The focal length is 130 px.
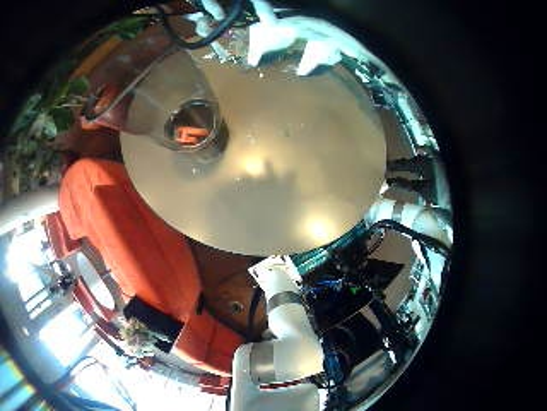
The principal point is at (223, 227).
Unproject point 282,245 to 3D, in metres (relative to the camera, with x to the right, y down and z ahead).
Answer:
(0.152, 0.046, 0.306)

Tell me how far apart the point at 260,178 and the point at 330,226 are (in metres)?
0.221

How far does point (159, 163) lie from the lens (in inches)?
11.96

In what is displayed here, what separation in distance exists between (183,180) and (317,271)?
523 mm

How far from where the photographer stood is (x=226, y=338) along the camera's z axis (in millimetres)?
1286

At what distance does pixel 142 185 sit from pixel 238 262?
96.3cm

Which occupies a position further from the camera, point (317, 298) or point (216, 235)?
point (317, 298)

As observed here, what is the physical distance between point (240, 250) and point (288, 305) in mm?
175

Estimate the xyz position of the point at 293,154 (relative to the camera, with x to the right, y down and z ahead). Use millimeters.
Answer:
(161, -168, 246)

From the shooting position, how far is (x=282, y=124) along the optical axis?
23.0 centimetres

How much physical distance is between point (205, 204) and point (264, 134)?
0.220 m

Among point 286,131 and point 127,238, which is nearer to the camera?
point 286,131

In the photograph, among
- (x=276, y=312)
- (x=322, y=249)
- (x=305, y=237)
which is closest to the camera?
(x=276, y=312)

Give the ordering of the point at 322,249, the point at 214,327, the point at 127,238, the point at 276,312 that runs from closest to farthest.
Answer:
the point at 276,312 < the point at 322,249 < the point at 127,238 < the point at 214,327

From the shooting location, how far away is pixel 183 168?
0.298 metres

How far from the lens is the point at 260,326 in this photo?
139.9 centimetres

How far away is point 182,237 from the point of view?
1.043m

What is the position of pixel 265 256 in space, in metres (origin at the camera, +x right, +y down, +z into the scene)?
(0.112, 0.074, 0.323)

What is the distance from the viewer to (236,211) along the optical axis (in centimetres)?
30.5

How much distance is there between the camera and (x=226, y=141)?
264 millimetres

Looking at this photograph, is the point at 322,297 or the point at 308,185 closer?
the point at 308,185

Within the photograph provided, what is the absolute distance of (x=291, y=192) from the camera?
0.885ft

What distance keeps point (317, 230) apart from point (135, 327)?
110.8 centimetres
